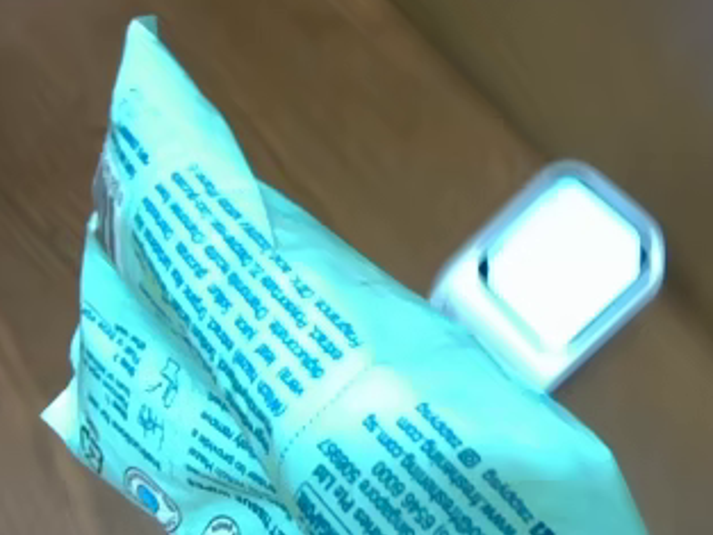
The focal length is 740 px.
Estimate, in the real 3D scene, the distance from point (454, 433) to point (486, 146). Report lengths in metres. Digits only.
0.505
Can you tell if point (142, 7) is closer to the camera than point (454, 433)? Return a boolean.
false
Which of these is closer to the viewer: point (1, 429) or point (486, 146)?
point (1, 429)
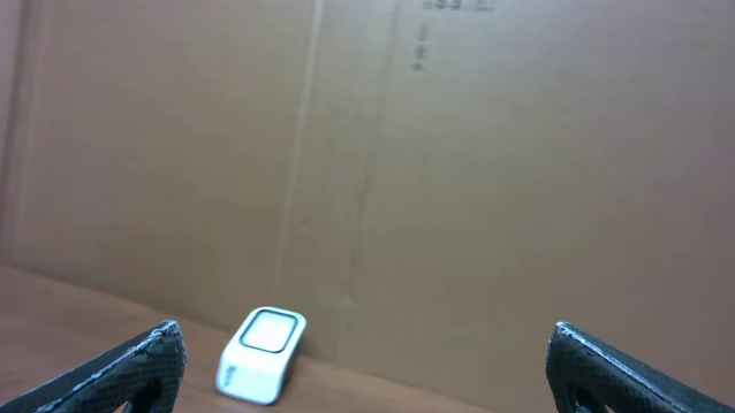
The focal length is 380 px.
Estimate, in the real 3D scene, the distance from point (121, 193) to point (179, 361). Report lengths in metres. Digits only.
0.833
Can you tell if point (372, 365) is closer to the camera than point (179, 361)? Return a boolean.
false
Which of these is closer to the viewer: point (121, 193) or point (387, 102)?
point (387, 102)
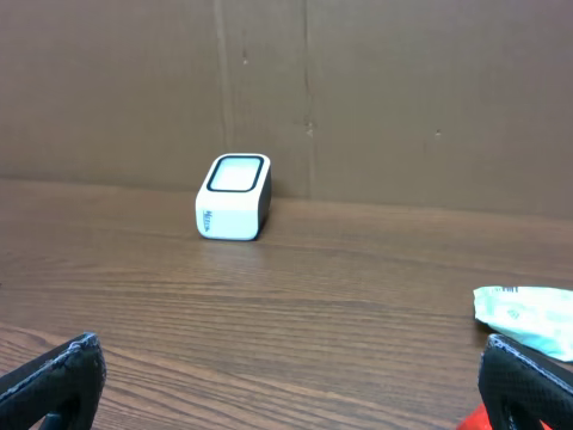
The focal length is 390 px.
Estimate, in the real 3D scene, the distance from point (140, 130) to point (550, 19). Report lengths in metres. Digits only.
0.658
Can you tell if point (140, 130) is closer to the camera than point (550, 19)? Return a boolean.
false
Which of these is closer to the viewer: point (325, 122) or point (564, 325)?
point (564, 325)
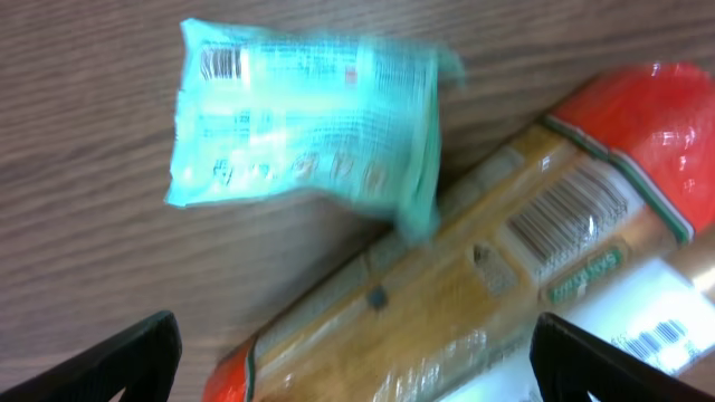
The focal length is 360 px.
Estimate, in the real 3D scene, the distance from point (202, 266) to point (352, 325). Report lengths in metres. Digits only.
0.098
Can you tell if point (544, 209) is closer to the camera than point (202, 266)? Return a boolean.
true
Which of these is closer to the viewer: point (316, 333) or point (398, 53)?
point (398, 53)
